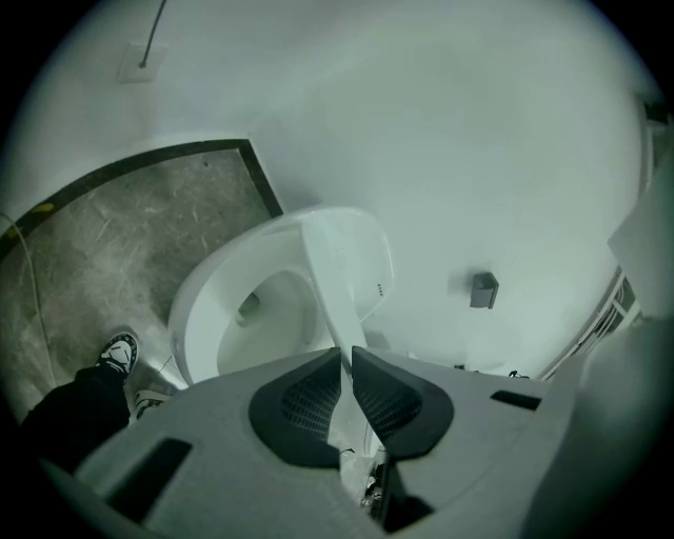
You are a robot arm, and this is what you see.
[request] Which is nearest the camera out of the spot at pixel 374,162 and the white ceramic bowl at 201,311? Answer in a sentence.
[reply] Depth-wise, of the spot at pixel 374,162 and the white ceramic bowl at 201,311, the nearer is the white ceramic bowl at 201,311.
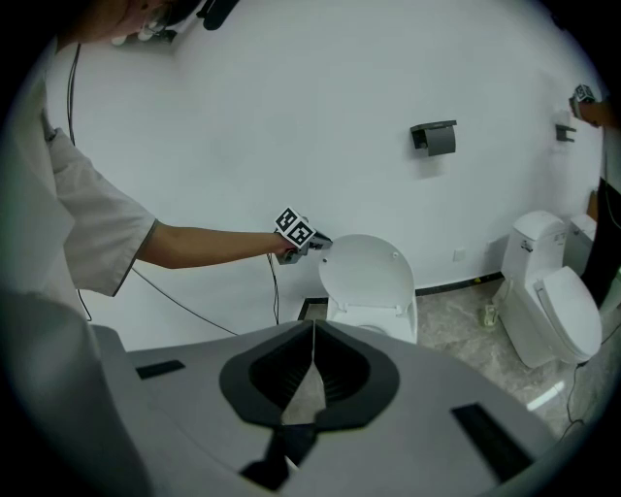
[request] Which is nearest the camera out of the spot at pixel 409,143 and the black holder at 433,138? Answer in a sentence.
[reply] Depth-wise, of the spot at pixel 409,143 and the black holder at 433,138, the nearer is the black holder at 433,138.
